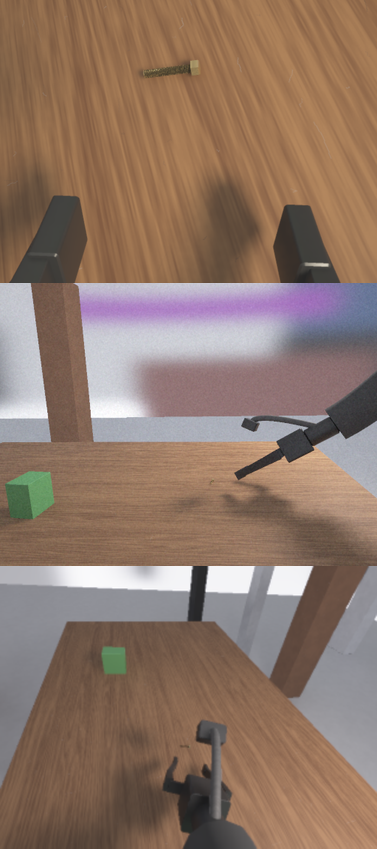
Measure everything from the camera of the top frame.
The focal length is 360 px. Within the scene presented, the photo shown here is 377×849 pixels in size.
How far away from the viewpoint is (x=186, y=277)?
0.427 feet

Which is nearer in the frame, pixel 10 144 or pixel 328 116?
pixel 328 116

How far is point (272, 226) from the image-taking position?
0.427 ft

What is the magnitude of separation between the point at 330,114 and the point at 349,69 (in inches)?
0.84

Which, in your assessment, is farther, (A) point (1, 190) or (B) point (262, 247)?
(A) point (1, 190)

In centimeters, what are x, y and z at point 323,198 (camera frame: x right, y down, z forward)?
(4.9, 2.1, 13.0)

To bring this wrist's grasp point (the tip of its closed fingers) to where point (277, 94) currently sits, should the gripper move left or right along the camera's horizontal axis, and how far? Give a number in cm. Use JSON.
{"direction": "right", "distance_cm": 3.8}

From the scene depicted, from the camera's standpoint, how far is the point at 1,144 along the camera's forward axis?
0.166m

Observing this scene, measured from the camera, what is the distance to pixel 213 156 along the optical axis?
144 mm

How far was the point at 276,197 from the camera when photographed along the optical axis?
134 mm

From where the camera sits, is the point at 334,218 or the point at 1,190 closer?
the point at 334,218

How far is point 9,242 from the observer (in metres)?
0.148

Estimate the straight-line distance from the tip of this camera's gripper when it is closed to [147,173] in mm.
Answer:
42

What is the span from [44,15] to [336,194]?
165 mm

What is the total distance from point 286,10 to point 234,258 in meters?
0.108

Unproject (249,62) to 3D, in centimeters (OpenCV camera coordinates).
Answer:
(2.6, -3.4, 15.5)

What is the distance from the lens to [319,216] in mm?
128

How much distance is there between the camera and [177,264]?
0.132m

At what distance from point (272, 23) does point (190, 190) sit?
8.2cm

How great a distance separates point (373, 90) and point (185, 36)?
83mm

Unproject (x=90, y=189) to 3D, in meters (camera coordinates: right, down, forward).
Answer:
(-0.041, 0.020, 0.149)

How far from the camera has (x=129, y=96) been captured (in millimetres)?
161

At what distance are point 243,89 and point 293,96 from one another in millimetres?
20

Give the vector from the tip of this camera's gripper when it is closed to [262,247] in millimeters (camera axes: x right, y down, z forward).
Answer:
(29, 13, 19)
